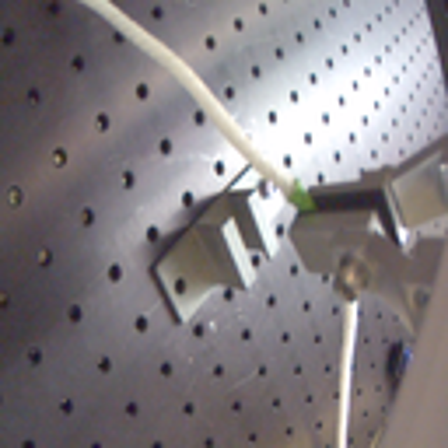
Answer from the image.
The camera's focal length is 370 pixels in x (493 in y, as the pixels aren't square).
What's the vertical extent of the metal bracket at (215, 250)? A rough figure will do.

0.03 m

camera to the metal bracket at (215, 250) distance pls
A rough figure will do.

0.19 m

